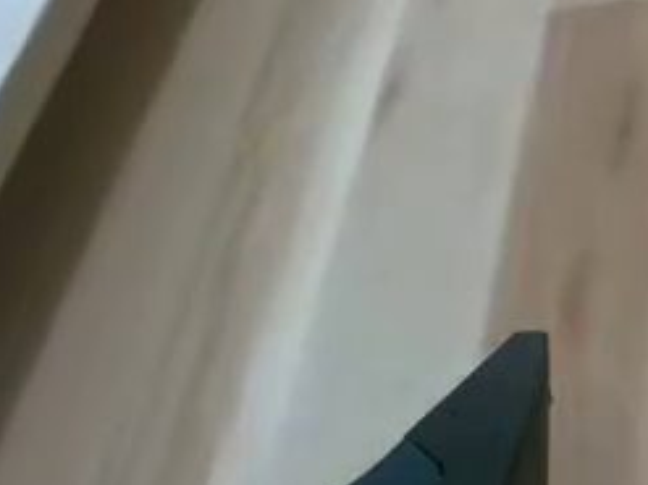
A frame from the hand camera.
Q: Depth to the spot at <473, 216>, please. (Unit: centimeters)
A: About 18.9 cm
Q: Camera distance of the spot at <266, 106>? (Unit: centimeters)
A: About 24.5 cm
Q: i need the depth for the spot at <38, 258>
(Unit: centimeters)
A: About 26.2 cm
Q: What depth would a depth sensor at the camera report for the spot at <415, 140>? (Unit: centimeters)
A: About 21.0 cm
